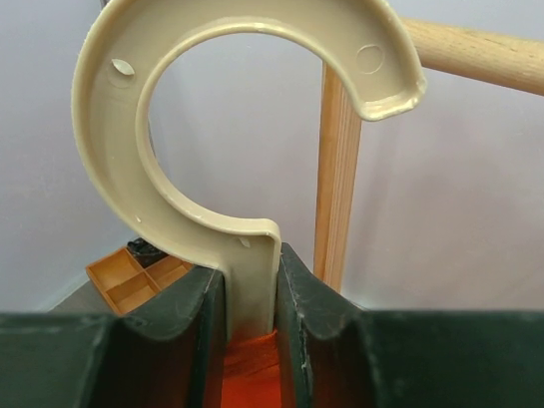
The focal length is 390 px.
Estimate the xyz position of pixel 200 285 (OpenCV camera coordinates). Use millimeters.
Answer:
(-18, 21, 98)

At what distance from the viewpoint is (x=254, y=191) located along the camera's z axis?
0.78 metres

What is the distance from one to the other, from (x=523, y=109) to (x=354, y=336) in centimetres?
51.4

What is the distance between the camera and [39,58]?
0.64 meters

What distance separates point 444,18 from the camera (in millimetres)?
447

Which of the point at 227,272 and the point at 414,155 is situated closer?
the point at 227,272

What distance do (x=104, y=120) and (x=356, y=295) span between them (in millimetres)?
746

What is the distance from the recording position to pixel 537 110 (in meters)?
0.45

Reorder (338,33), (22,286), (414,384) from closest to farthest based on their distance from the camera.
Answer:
(414,384) < (338,33) < (22,286)

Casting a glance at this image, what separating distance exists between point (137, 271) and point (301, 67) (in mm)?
511

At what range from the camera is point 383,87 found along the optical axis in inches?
3.75

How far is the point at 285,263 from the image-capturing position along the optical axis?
0.382 feet

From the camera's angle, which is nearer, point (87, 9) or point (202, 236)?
point (202, 236)

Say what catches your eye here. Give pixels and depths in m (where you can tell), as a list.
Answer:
- cream hanger (143,109)
- wooden rail (501,59): 0.239 m

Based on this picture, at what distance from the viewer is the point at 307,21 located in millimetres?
88

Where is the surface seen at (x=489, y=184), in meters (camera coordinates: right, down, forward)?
(0.284, -0.026, 0.521)

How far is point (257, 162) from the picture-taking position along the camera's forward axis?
0.73 meters

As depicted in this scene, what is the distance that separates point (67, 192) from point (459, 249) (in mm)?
719
